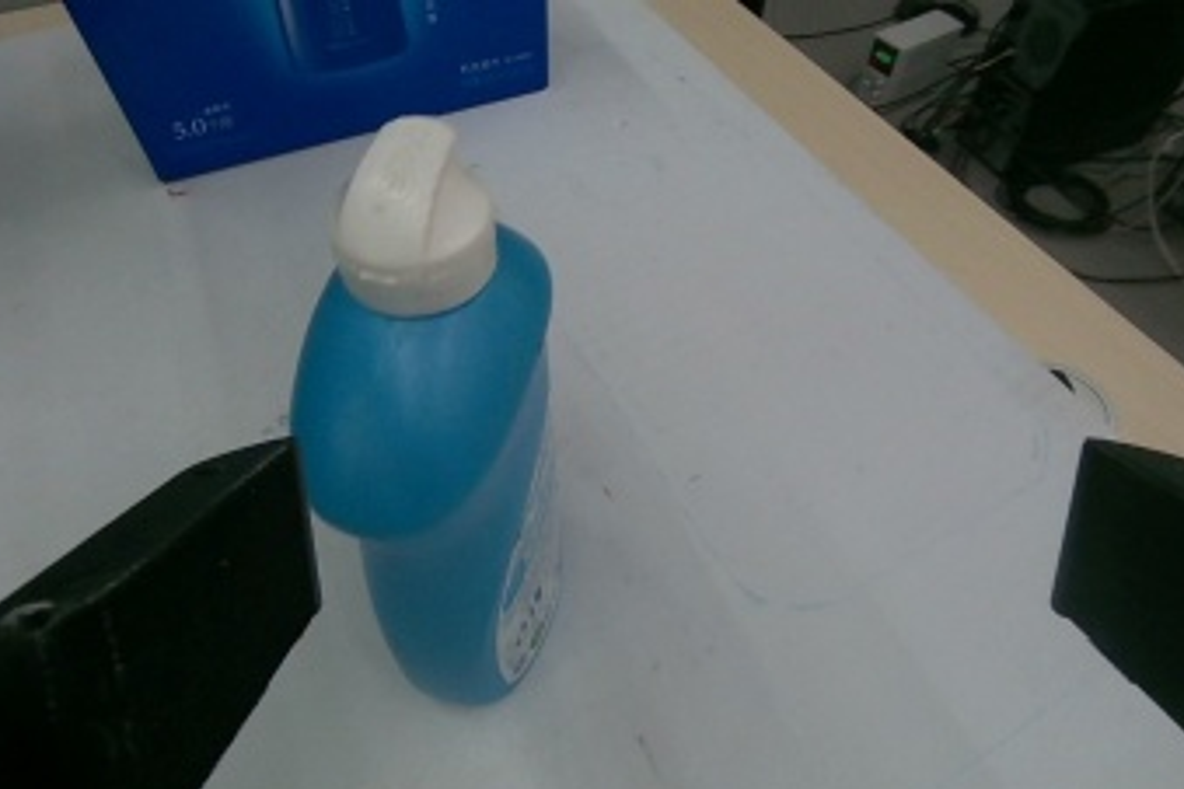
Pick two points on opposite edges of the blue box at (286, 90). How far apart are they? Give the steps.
True size ≈ 23.2 cm
Endpoints: (113, 90), (525, 90)
Size in the image = 525 - 113 = 412 px
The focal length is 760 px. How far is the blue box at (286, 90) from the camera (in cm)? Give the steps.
Distance = focal length * true size / size in the image = 760 * 23.2 / 412 = 42.8 cm
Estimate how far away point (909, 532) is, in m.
0.320
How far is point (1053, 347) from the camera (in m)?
0.408
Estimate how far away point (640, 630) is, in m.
0.293
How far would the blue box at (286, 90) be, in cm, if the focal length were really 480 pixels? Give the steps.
Distance = focal length * true size / size in the image = 480 * 23.2 / 412 = 27.0 cm
